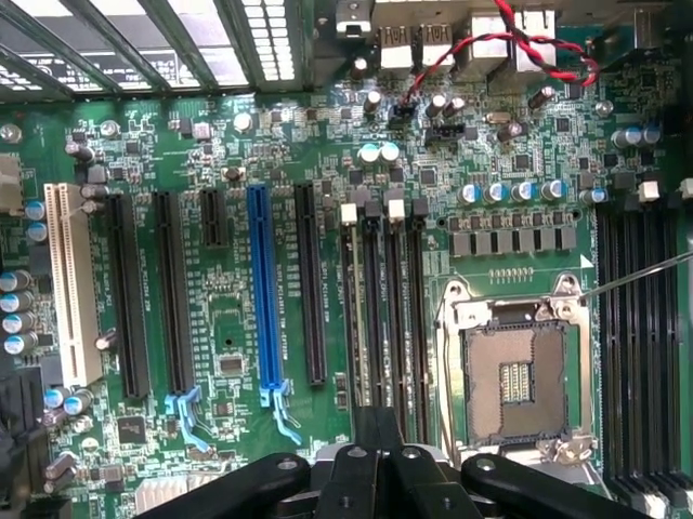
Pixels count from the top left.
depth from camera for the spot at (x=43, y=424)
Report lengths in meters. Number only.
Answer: 0.184
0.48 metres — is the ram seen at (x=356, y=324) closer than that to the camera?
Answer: Yep
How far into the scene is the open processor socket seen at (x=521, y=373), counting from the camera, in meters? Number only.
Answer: 0.205
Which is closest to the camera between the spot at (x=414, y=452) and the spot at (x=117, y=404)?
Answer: spot at (x=414, y=452)
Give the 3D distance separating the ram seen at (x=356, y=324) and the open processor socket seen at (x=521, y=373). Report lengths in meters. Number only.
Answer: 0.084
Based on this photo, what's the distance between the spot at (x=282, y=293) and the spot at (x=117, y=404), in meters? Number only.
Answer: 0.092
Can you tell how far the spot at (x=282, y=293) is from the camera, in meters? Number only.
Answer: 0.198
